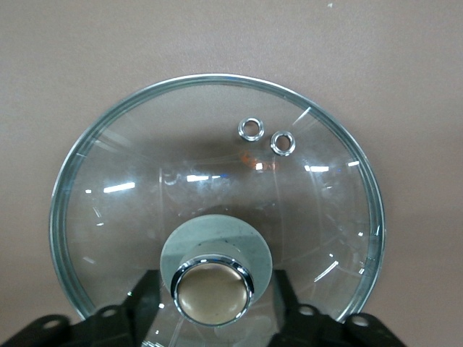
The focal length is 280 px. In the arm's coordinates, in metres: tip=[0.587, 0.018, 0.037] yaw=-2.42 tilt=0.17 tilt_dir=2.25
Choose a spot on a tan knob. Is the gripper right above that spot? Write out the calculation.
Tan knob: pixel (213, 293)
Where the gripper would land: (216, 282)
Error right in the picture ≈ 0.000 m
Error up in the picture ≈ 0.006 m, after correcting for the viewing angle (in raw pixels, the point is below the landing spot)
Picture right, in the arm's axes = (cos(yaw), sin(yaw)) = (cos(-2.42), sin(-2.42)) = (-0.751, -0.661)
Picture up, in the arm's axes = (-sin(yaw), cos(yaw)) = (0.661, -0.751)
Move = error right × picture right + error up × picture up = 0.000 × (-0.751, -0.661) + 0.006 × (0.661, -0.751) = (0.004, -0.005) m
Target = tip + move = (0.587, 0.018) + (0.004, -0.005) = (0.591, 0.013) m
Length of the move = √(0.004² + (-0.005)²) = 0.006 m
Lined up (within 0.02 m)? 0.006 < 0.02, so yes
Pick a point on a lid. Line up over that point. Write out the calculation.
Lid: pixel (218, 166)
Where the gripper would land: (216, 282)
Error right in the picture ≈ 0.001 m
Error up in the picture ≈ 0.058 m
Picture right, in the arm's axes = (cos(yaw), sin(yaw)) = (cos(-2.42), sin(-2.42)) = (-0.751, -0.661)
Picture up, in the arm's axes = (-sin(yaw), cos(yaw)) = (0.661, -0.751)
Move = error right × picture right + error up × picture up = 0.001 × (-0.751, -0.661) + 0.058 × (0.661, -0.751) = (0.038, -0.044) m
Target = tip + move = (0.587, 0.018) + (0.038, -0.044) = (0.625, -0.026) m
Length of the move = √(0.038² + (-0.044)²) = 0.058 m
Lined up before the move (within 0.02 m)? 0.058 ≥ 0.02, so no
